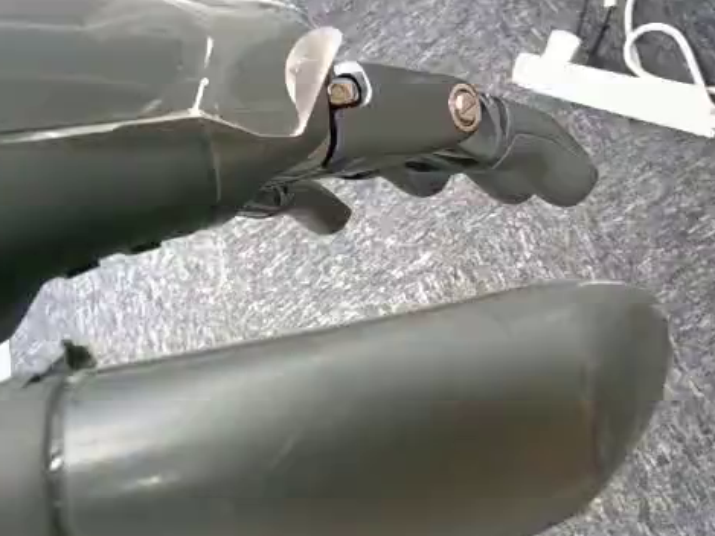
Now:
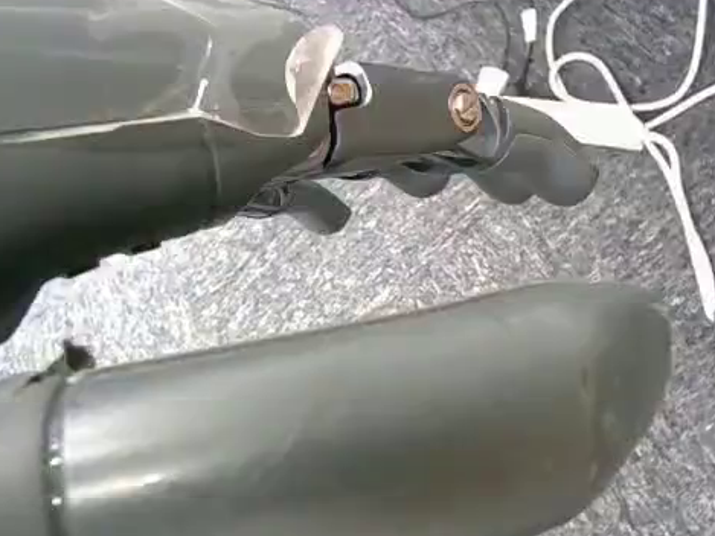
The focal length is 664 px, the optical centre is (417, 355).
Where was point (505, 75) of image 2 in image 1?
[577, 40]
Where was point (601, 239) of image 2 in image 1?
[657, 228]
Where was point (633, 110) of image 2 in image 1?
[710, 92]
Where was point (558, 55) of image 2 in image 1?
[637, 24]
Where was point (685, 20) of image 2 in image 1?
out of view
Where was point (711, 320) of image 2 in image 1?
out of view
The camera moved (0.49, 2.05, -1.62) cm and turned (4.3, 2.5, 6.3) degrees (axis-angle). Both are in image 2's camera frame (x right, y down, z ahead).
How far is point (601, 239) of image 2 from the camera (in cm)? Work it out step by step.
In image 1: (657, 228)
Lens distortion: small
Corrected for the turn = (657, 228) rotated by (-4.3, -2.5, -6.3) degrees = (610, 257)
Shift in y = 257 − 239 = 18 px
Pixels from centre = 257 − 355 = -98 px
Depth = (focal length × move down − pixels from centre × move ahead) / shift = (664 × 2.05 − (-98) × (-1.62)) / 18 = (1361.2 − 158.76) / 18 = 1202.44 / 18 = 66.8 cm
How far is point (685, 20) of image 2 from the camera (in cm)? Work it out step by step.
In image 1: out of view, so can't triangulate
Depth ≈ 67.2 cm
